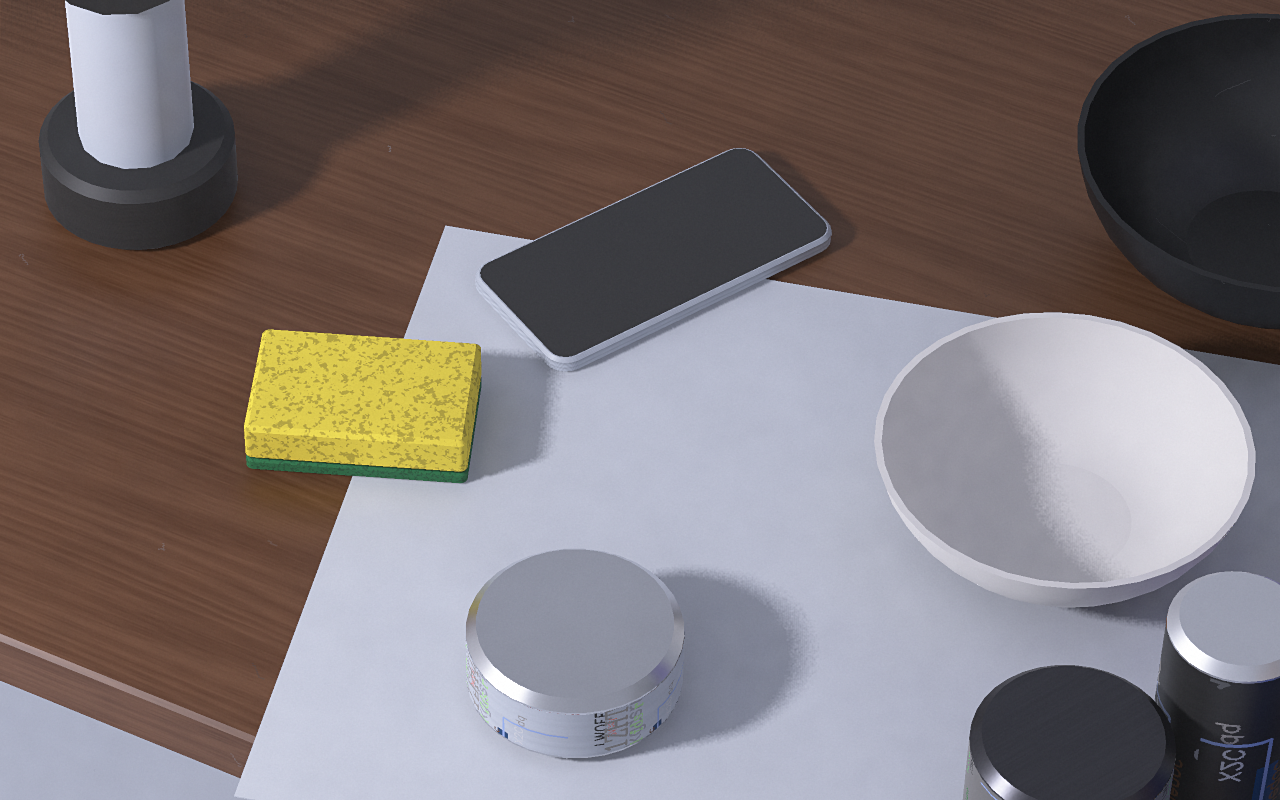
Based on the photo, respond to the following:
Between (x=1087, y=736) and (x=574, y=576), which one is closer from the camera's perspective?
(x=1087, y=736)

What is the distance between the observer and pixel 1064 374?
1866 mm

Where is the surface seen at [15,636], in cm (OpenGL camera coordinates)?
(-24.7, -9.4, -179.0)

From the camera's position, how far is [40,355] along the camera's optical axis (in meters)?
1.899

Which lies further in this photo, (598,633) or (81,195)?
(81,195)

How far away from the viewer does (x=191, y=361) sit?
74.72 inches

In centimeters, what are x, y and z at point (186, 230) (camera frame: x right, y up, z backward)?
(-19.5, 7.3, -194.0)

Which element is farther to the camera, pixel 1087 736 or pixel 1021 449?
pixel 1021 449

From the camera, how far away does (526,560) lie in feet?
5.822

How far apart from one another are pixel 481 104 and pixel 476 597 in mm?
324

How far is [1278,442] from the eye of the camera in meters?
1.874

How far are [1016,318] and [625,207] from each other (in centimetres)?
19.5

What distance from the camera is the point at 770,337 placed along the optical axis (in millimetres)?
1912

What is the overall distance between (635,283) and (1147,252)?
21.8cm

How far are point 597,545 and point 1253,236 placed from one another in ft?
1.101

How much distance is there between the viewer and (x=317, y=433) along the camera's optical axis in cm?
183.6

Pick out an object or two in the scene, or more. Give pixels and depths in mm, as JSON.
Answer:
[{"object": "can", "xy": [574, 653], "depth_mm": 1741}, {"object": "sponge", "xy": [363, 406], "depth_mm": 1846}]

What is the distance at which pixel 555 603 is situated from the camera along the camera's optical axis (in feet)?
5.771
